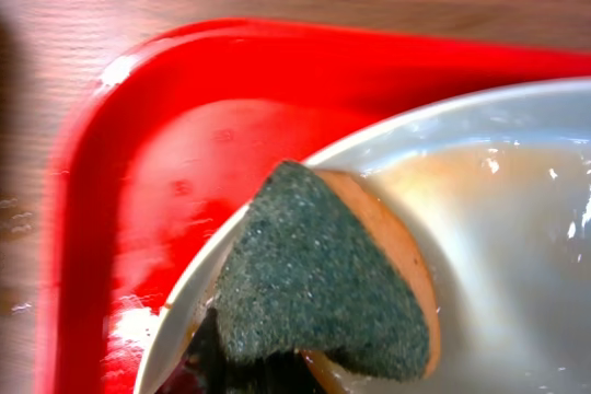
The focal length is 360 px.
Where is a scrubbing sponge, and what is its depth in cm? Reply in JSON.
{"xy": [314, 290], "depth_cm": 7.9}
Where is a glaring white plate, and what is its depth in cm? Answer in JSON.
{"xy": [477, 163], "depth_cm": 9.0}
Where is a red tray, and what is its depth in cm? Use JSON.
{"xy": [236, 93], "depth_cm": 9.4}
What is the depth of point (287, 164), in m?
0.082
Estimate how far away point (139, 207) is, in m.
0.105
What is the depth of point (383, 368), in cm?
8.8
